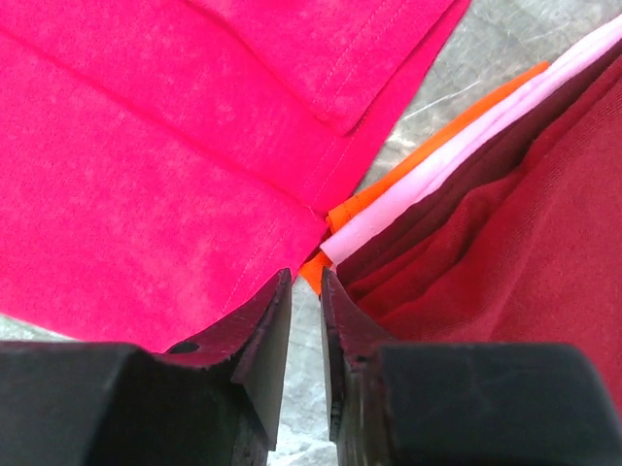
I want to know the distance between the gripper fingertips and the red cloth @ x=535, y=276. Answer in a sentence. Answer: The gap between the jaw tips and the red cloth @ x=535, y=276 is about 79 millimetres.
